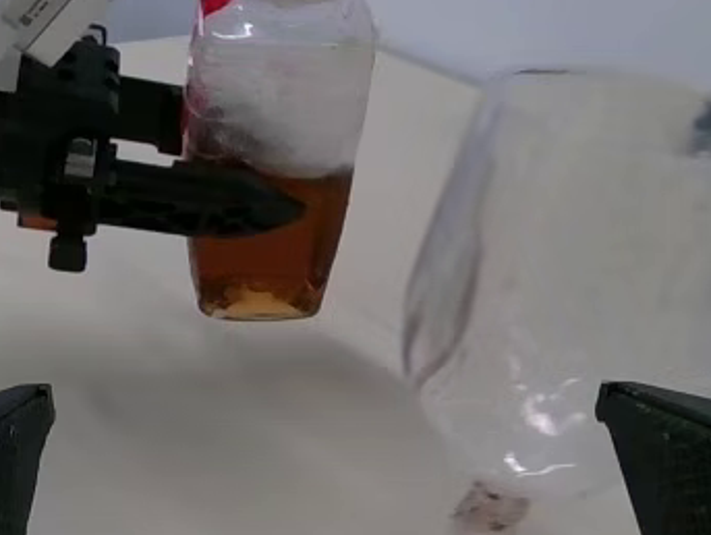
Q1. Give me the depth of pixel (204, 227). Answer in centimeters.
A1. I'd say 28.4cm.

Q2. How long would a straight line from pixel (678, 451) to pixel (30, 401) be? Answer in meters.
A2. I'd say 0.072m.

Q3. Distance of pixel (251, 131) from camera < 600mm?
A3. yes

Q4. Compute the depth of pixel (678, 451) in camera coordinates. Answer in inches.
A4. I'd estimate 3.5in.

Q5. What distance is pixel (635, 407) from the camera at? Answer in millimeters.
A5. That's 101mm.

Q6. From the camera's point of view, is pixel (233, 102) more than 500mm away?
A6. no

